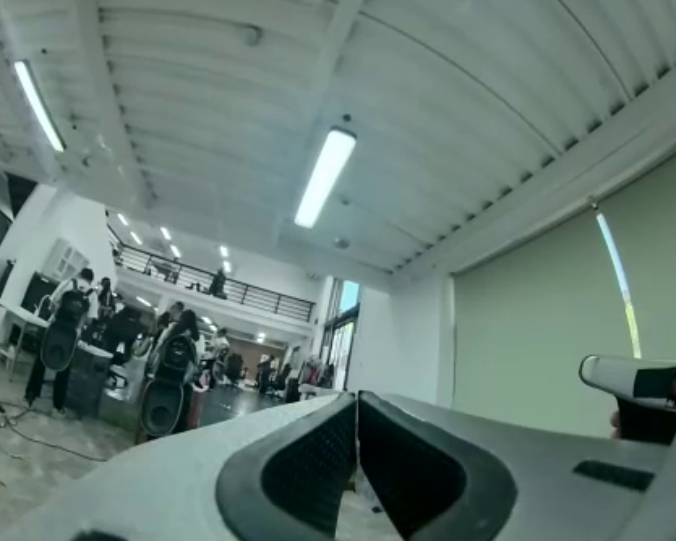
What's the depth to the point at (331,253)? Reply in plain English.

Looks like 3.57 metres.

how far past the point at (553,337) is the point at (500,384), depth-wise
Reply in plain English.

Around 0.31 metres, I think.

Is the point at (273,255) farther from the camera than the point at (328,88)? Return a boolean.

True

In this picture, how far from the camera is the point at (417,86)? Reply in plain English.

Maybe 1.34 metres.

The point at (438,366) — depth? Reply in plain English.

Approximately 2.35 metres.

how far apart the point at (553,337) and the point at (417,86)
Reply in plain English.

~2.11 metres

distance from the point at (273,255) to the point at (500,384)? Reply in plain English.

About 3.05 metres, straight-line.

